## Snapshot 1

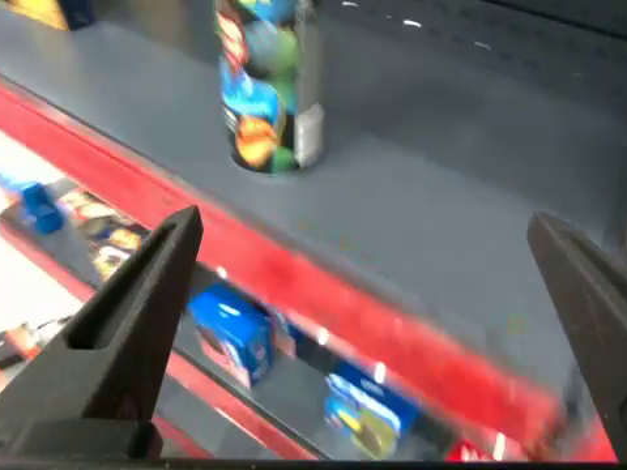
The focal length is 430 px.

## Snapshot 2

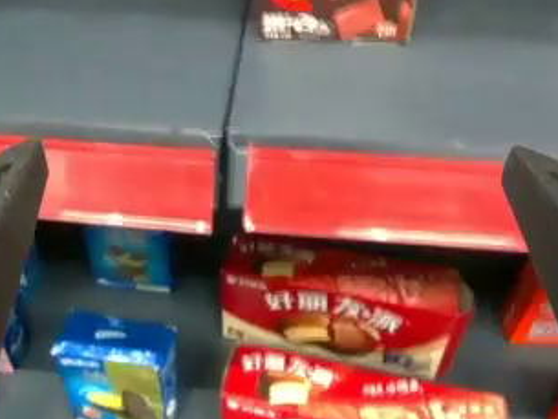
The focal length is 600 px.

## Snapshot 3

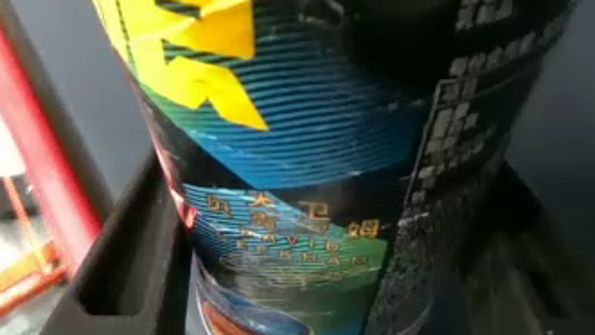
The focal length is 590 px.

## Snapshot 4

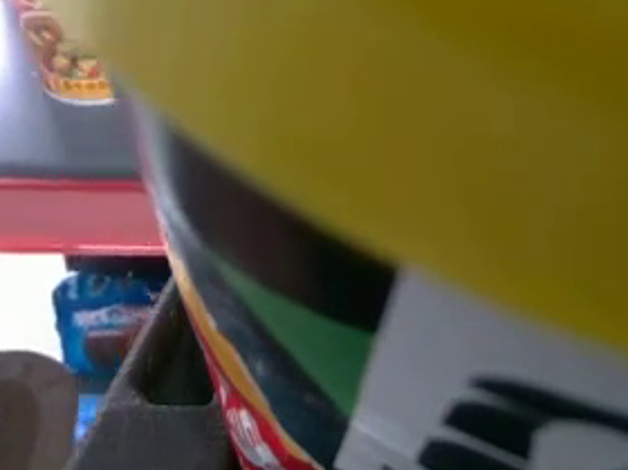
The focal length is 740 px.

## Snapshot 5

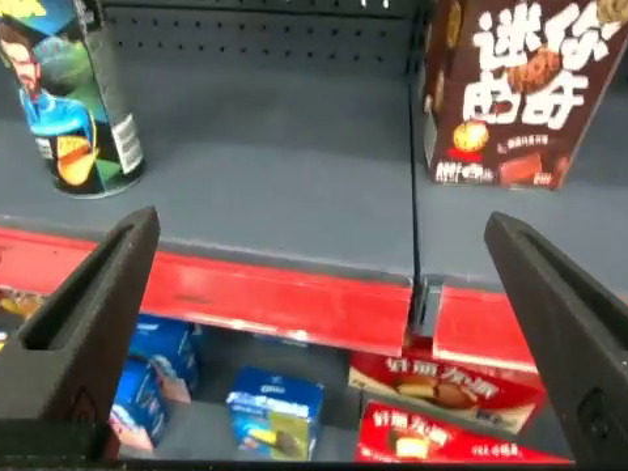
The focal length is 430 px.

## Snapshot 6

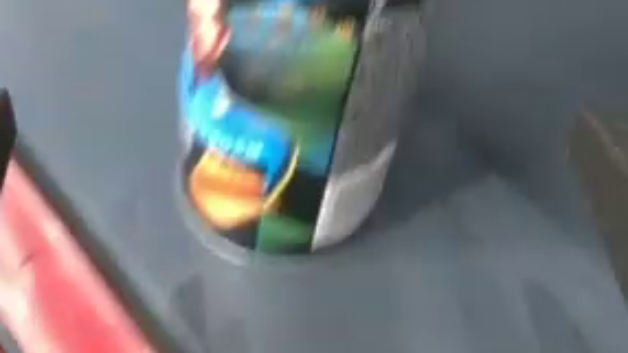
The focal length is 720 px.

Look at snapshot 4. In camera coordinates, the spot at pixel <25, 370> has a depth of 0.350 m.
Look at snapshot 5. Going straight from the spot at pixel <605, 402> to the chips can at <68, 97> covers 0.275 m.
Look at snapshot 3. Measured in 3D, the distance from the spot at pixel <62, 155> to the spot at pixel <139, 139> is 0.033 m.
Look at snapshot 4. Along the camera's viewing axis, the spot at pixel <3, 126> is 0.392 m out.
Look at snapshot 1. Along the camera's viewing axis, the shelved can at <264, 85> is 0.239 m out.
